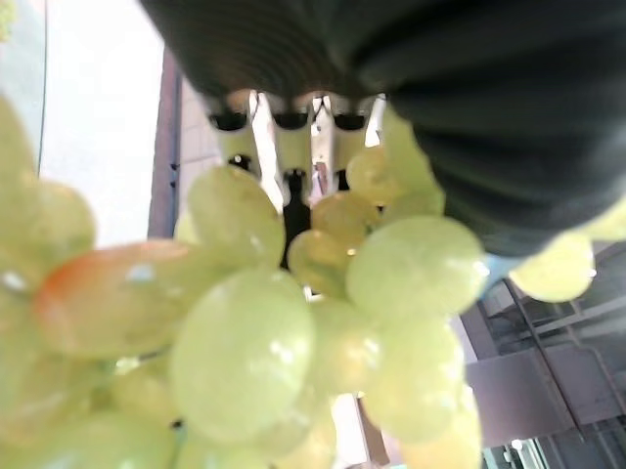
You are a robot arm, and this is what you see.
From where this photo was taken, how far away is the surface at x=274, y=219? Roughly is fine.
That's 8 centimeters.
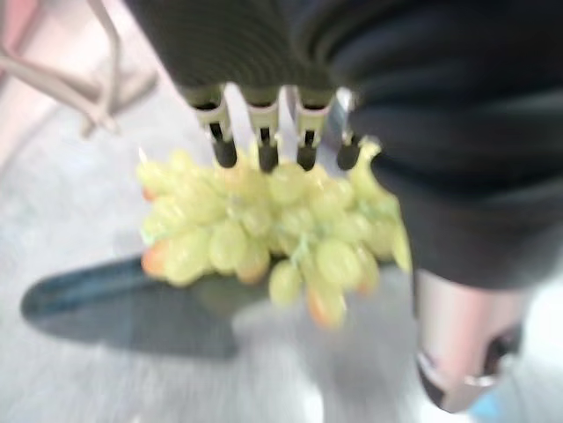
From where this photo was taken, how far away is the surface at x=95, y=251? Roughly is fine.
That's 24 centimeters.
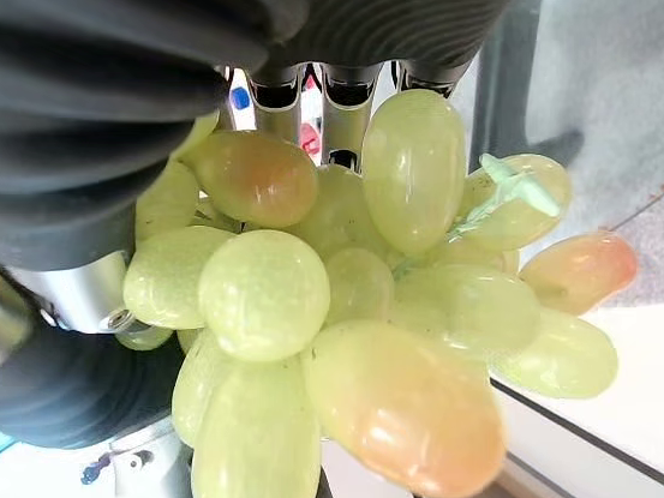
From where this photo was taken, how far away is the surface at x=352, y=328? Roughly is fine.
That's 6 centimeters.
